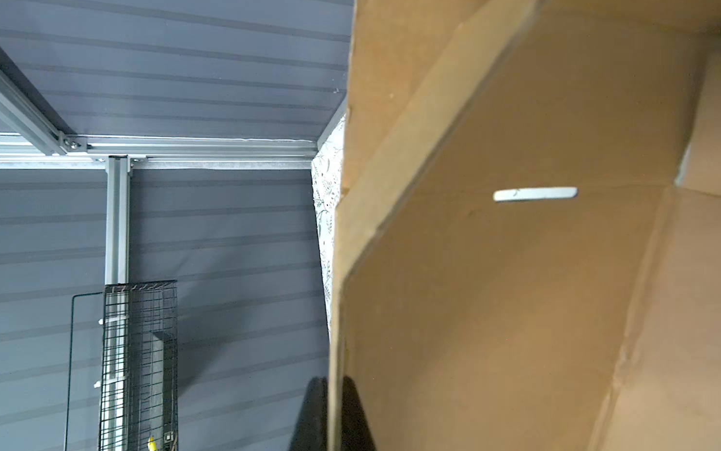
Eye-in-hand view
Find which of the surface at column 123, row 18 and the surface at column 100, row 252 lies farther from the camera. Format: JSON Answer: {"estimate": "surface at column 100, row 252"}
how far is the surface at column 100, row 252 from the surface at column 123, row 18 in real life
Give it in centimetres. Format: JSON Answer: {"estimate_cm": 38.9}
What's the additional depth of the surface at column 164, row 74 compared with the surface at column 321, row 434, in centimetres? Format: JSON Answer: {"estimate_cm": 35.1}
Please tell me whether the surface at column 26, row 66 or the surface at column 389, row 447 is farther from the camera. Format: JSON Answer: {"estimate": "surface at column 26, row 66"}
Guess how far the surface at column 62, row 376 is from the lens. Give it in centimetres. Format: JSON Answer: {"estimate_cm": 49.6}
how far the surface at column 389, row 447 from the surface at column 321, row 434
Give it in centimetres. Format: JSON Answer: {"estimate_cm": 7.2}
